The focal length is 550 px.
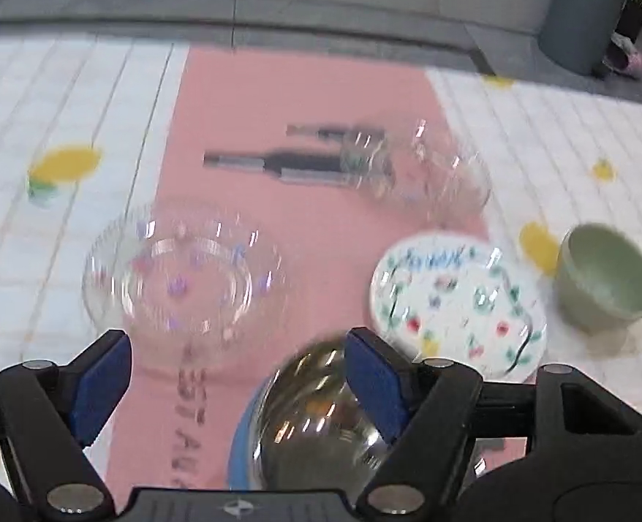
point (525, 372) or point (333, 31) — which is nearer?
point (525, 372)

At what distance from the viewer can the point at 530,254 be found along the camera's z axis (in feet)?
1.524

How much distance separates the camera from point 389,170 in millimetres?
498

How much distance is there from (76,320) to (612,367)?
0.413m

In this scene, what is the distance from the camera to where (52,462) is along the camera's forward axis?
0.217 ft

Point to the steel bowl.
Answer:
[319,424]

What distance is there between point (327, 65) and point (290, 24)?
1.001 m

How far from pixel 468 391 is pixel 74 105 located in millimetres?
512

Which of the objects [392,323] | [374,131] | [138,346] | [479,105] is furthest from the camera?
[479,105]

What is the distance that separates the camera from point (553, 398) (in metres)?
0.090

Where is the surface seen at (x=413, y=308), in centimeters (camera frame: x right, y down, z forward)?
(6.8, 3.5, 39.7)

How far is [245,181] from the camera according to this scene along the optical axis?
46.0cm

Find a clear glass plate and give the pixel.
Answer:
(184,281)

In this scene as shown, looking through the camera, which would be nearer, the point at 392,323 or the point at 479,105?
the point at 392,323

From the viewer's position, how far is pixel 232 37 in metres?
1.391

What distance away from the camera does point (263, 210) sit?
1.453ft

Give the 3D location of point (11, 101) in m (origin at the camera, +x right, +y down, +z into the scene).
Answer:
(-0.317, -0.162, 0.481)

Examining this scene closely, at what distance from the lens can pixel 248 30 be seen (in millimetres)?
1434

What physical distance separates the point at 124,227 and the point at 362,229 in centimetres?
19.1
